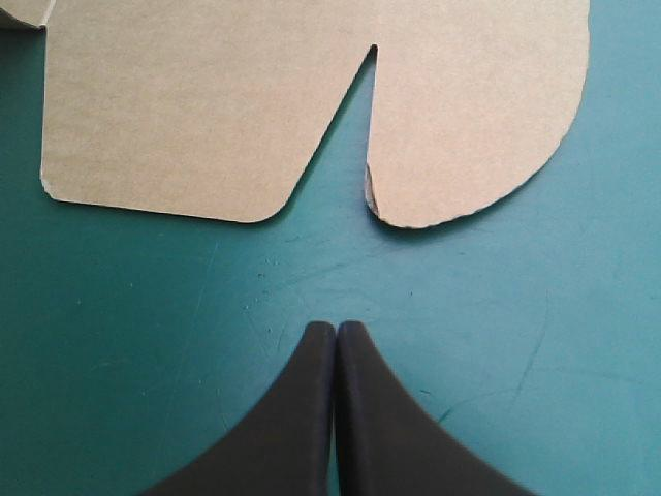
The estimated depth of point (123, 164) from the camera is 23.6 centimeters.
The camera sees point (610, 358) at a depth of 19.1 centimeters.
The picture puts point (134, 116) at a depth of 24.3 centimeters.
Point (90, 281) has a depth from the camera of 22.4 centimeters.
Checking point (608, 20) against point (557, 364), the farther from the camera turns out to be point (608, 20).
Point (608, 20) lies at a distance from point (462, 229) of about 12.1 centimeters.
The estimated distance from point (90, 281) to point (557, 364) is 19.4 centimeters.
